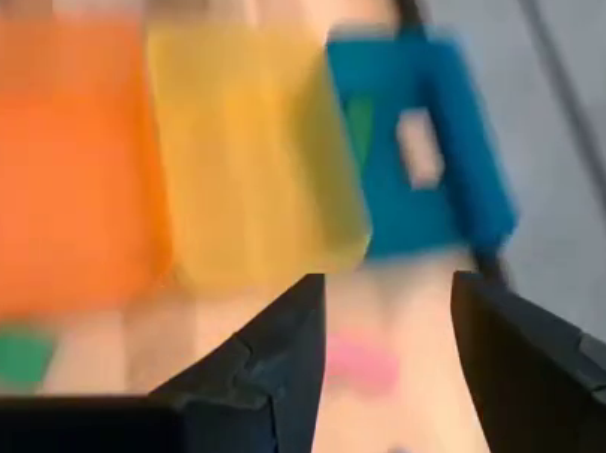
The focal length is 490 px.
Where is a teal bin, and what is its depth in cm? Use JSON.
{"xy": [391, 217], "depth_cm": 41.8}
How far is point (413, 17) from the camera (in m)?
0.492
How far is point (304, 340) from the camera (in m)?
0.077
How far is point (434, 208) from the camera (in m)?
0.434
